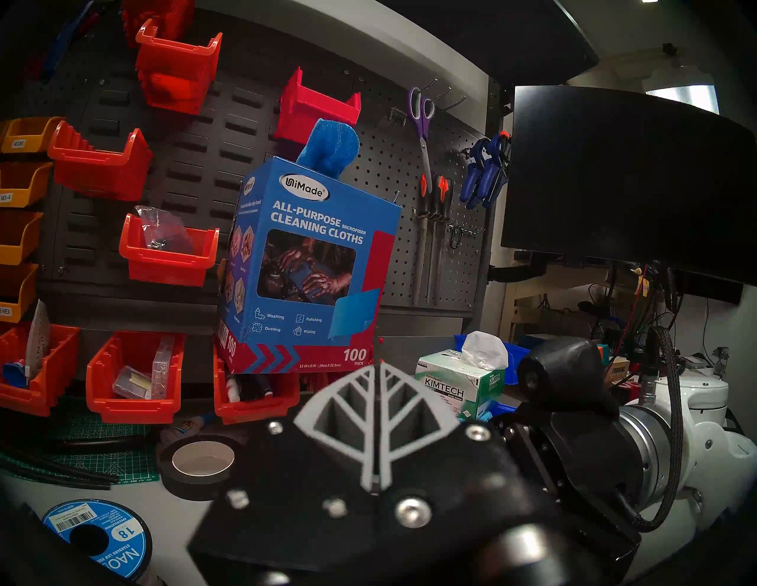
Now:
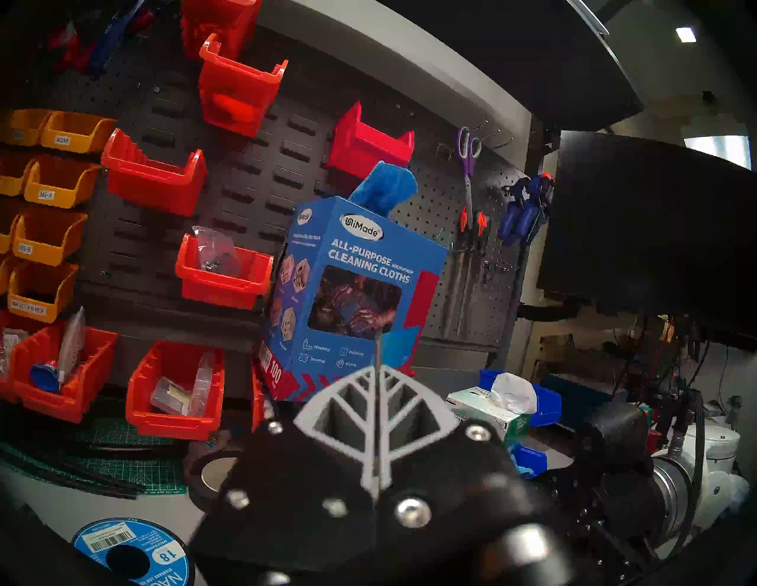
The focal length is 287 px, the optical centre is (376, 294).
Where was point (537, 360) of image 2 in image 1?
[513, 322]
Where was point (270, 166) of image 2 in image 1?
[215, 142]
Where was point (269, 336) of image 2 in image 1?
[225, 313]
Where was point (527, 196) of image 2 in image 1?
[487, 157]
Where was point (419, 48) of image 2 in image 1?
[367, 17]
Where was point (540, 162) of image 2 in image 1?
[500, 124]
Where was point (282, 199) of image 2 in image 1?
[230, 175]
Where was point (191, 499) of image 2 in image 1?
[165, 486]
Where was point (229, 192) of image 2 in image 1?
[176, 172]
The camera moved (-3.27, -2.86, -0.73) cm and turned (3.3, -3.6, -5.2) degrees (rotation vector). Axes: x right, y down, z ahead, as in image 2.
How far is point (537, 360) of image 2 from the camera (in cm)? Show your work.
In image 1: (513, 322)
Lens distortion: small
Without the rotation = (513, 322) rotated by (-3.3, 3.6, 5.2) degrees = (533, 354)
Shift in y = 354 − 360 = -6 px, too small to triangulate
Estimated depth ≈ 101.8 cm
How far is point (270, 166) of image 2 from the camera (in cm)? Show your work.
In image 1: (215, 142)
Lens distortion: too large to triangulate
Estimated depth ≈ 47.0 cm
